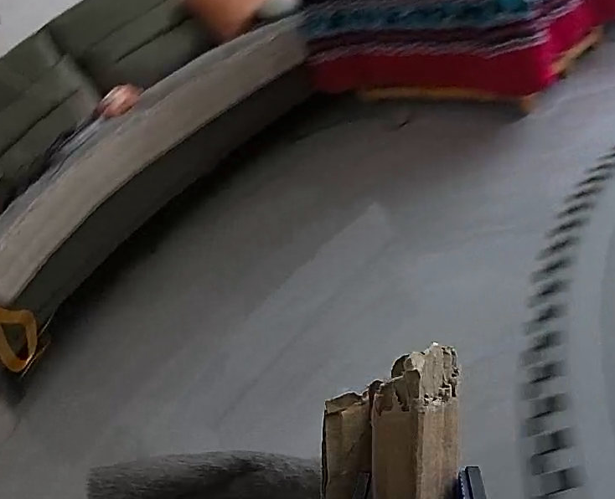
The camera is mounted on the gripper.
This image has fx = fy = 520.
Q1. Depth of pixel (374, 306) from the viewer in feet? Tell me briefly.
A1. The range from the camera to pixel (374, 306) is 3 feet.

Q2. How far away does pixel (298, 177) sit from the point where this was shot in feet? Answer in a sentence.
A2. In this image, the depth of pixel (298, 177) is roughly 5 feet.

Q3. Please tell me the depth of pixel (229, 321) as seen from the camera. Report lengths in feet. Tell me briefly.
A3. The z-distance from the camera to pixel (229, 321) is 4 feet.

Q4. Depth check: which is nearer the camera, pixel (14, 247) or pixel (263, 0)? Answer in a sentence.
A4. Of pixel (14, 247) and pixel (263, 0), the shallower in depth is pixel (14, 247).

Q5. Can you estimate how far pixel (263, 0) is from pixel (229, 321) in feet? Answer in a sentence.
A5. The segment joining pixel (229, 321) and pixel (263, 0) has a length of 5 feet.

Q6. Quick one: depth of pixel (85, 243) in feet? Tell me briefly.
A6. Measured from the camera, pixel (85, 243) is 5 feet away.

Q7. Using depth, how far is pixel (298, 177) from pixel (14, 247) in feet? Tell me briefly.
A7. The 3D distance between pixel (298, 177) and pixel (14, 247) comes to 3 feet.

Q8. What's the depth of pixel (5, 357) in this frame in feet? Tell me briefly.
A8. The camera depth at pixel (5, 357) is 4 feet.

